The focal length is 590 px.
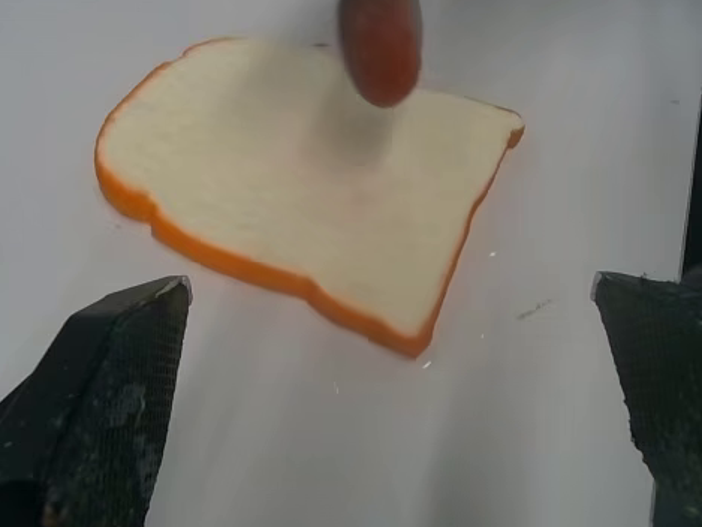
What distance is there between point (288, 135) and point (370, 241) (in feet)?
0.184

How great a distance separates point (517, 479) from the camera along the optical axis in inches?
6.19

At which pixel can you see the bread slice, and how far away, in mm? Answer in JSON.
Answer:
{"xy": [301, 177], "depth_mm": 204}

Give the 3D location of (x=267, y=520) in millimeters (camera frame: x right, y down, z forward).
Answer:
(-21, 64, 148)

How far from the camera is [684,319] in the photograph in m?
0.076

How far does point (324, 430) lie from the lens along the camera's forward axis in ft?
0.532

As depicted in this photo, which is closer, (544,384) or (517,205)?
(544,384)

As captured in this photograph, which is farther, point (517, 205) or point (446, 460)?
point (517, 205)

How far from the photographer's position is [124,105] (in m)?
0.214

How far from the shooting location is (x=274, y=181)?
0.202 meters

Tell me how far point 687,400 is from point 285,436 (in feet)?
0.355

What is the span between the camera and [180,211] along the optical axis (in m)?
0.192

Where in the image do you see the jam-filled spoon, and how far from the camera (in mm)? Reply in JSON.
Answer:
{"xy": [380, 14], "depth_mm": 145}

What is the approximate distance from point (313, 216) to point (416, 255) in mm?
36

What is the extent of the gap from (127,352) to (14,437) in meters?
0.017

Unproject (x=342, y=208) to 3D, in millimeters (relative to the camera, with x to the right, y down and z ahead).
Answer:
(-3, -18, 197)

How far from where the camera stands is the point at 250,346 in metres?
0.176

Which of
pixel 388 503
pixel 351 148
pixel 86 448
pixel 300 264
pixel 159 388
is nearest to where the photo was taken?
pixel 86 448

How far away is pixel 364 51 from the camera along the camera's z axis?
0.152 m
